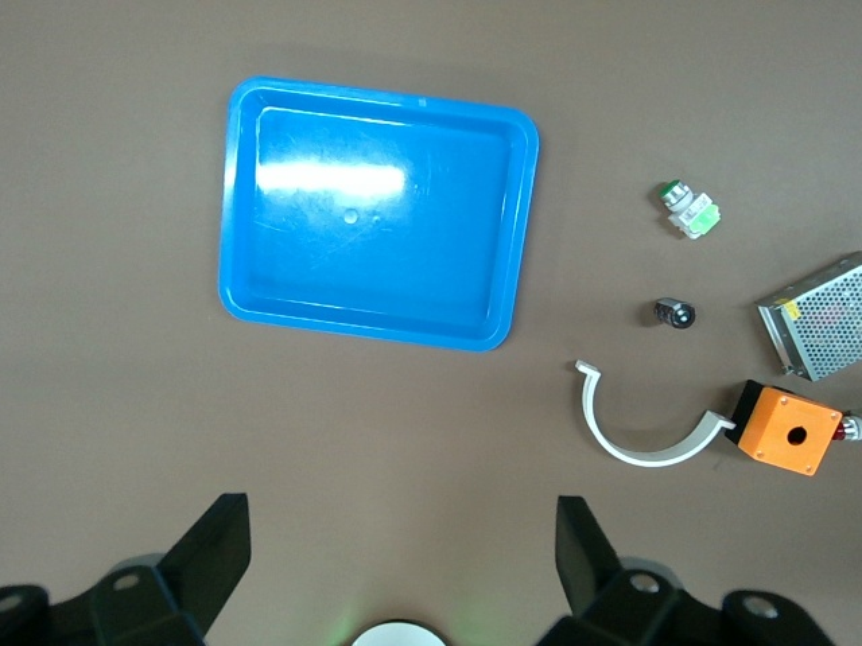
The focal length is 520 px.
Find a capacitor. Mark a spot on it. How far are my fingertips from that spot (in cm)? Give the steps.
Where the fingertips would meet: pixel (402, 526), depth ≈ 16.4 cm
Capacitor: pixel (674, 314), depth ≈ 55.8 cm
Forward = object depth − fingertip depth = 55.8 − 16.4 = 39.4 cm
Right of the fingertips ≈ 26.7 cm
Down from the fingertips ≈ -7.8 cm
Total distance = √(forward² + right² + down²) = √(39.4² + 26.7² + (-7.8)²) = 48.2 cm
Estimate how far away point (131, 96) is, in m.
0.57
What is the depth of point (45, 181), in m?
0.59
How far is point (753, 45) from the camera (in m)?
0.55
